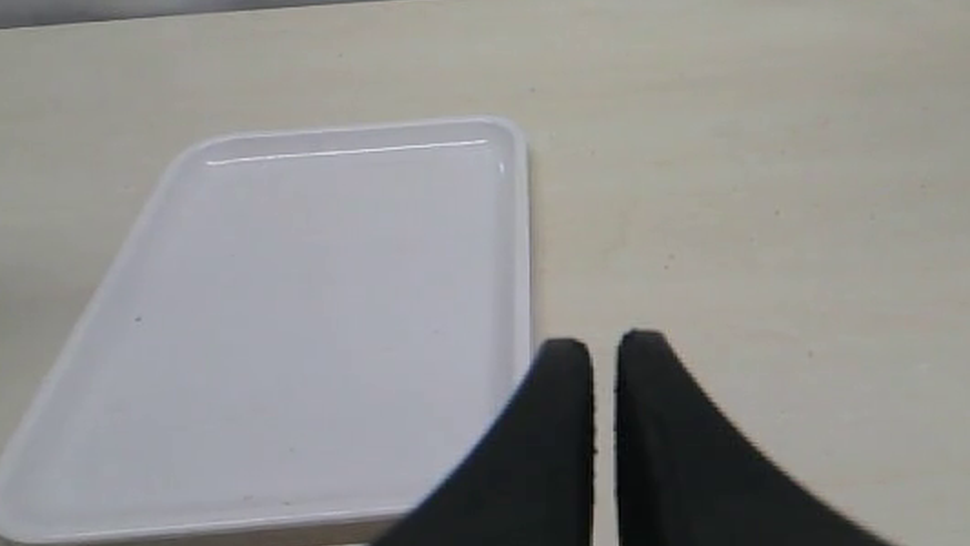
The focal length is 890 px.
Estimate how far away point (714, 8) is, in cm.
68.0
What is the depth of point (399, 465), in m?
0.34
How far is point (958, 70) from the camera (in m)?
0.58
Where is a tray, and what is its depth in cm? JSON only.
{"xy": [299, 319], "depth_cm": 41.2}
